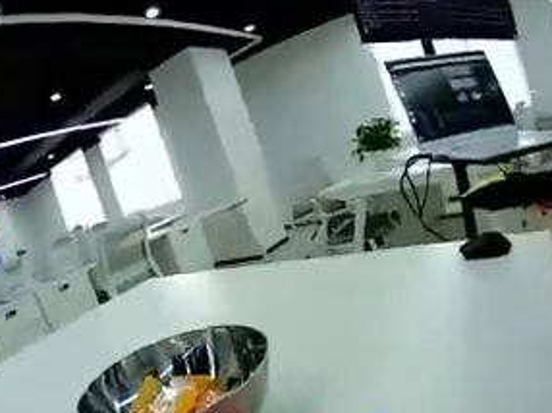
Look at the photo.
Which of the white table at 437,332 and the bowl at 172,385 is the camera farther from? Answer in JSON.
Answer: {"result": "white table"}
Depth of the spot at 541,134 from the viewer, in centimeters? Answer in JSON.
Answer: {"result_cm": 84}
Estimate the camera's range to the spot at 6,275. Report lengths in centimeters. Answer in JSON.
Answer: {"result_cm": 202}
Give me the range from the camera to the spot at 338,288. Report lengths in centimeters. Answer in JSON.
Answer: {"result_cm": 73}
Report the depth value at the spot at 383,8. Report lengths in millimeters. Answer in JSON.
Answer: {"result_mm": 813}
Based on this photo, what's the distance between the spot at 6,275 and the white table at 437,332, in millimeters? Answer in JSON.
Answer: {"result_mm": 2392}
